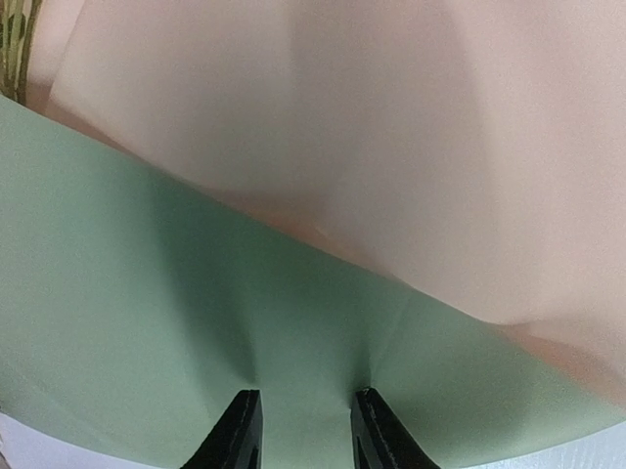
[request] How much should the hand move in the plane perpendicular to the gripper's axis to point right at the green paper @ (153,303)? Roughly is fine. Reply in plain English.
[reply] 56 millimetres to the left and 18 millimetres up, then it's aligned.
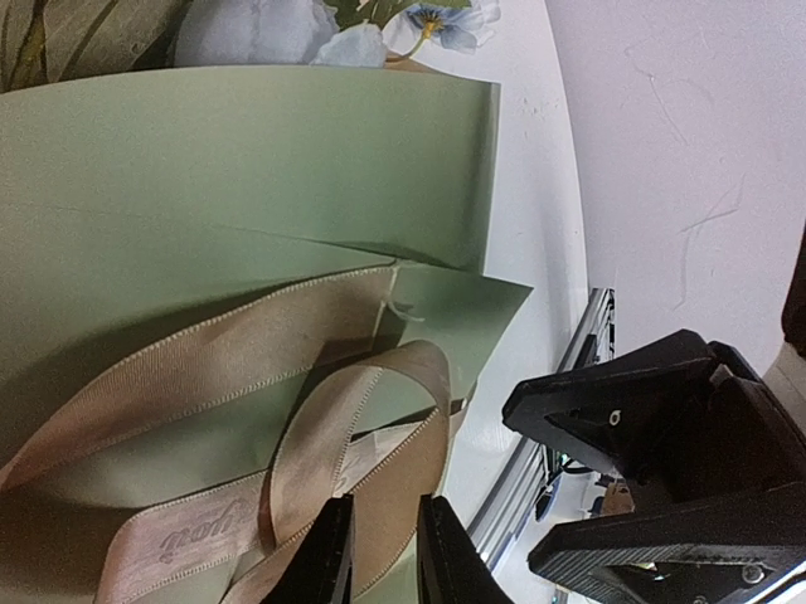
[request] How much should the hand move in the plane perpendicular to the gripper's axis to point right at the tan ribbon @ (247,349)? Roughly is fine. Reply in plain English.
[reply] 31 millimetres to the left and 40 millimetres up, then it's aligned.
